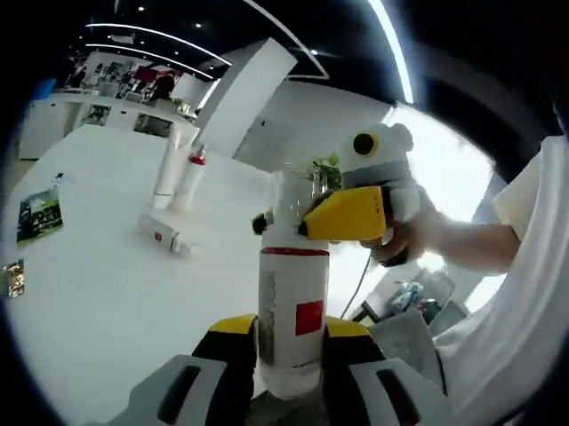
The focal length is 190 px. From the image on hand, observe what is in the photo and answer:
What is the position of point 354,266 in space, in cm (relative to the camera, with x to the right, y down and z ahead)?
(25.9, 14.4, 73.7)

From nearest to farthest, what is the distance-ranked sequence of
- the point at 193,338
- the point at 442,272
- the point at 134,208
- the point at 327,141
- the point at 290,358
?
the point at 290,358 → the point at 193,338 → the point at 134,208 → the point at 442,272 → the point at 327,141

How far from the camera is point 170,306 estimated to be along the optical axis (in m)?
0.20

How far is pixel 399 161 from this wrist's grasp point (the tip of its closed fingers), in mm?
154

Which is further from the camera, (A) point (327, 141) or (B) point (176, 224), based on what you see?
(A) point (327, 141)

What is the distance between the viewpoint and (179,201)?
361 millimetres

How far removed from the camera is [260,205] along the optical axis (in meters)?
0.72

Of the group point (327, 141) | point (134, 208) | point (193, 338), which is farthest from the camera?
point (327, 141)

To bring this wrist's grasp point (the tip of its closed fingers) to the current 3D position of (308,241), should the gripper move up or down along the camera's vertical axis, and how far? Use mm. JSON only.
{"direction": "up", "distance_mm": 46}

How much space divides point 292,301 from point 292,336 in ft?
0.06

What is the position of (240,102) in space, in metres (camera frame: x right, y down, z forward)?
(-0.737, -1.873, 2.169)

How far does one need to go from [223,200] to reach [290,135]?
9.112 feet

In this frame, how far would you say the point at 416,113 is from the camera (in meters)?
1.85

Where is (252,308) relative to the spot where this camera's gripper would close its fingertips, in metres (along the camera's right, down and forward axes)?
(-0.061, 0.073, 0.158)

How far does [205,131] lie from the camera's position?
2169mm

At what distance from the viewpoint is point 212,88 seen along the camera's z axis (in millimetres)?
3978

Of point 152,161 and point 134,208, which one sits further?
point 152,161

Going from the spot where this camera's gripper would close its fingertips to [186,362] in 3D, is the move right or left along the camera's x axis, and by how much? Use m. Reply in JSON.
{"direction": "left", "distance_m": 0.041}

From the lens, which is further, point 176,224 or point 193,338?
point 176,224

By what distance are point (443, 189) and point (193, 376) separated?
267.0 cm

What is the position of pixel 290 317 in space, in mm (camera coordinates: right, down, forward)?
(-1, 39, 80)

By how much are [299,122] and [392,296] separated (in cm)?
289.8

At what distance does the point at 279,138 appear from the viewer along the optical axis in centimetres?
298.4

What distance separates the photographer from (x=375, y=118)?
219.0 cm

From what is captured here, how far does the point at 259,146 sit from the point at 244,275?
10.989ft

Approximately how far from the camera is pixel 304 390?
0.08m

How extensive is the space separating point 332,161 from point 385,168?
1.03 m
